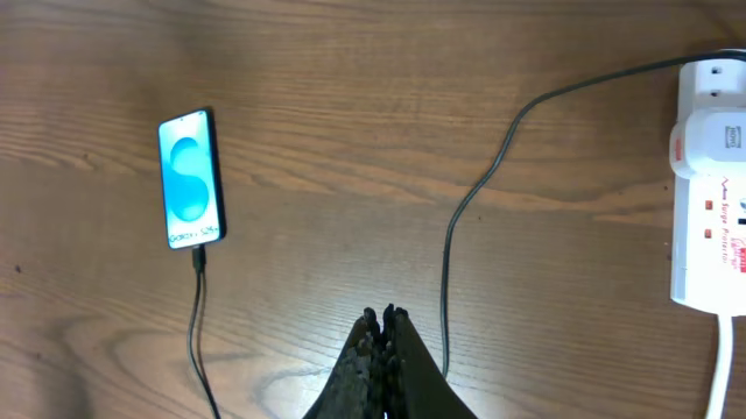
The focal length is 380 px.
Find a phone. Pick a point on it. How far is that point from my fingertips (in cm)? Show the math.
Where the fingertips would meet: pixel (368, 346), depth: about 9.5 cm
Phone: pixel (188, 141), depth: about 44.6 cm
Forward = object depth - fingertip depth = 44.6 - 9.5 = 35.1 cm
Right of the fingertips: about -21.4 cm
Down from the fingertips: about -11.4 cm
Distance = sqrt(forward^2 + right^2 + down^2) = sqrt(35.1^2 + (-21.4)^2 + (-11.4)^2) = 42.7 cm
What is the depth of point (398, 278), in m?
0.375
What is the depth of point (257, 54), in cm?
44.4
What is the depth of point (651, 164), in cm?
32.7
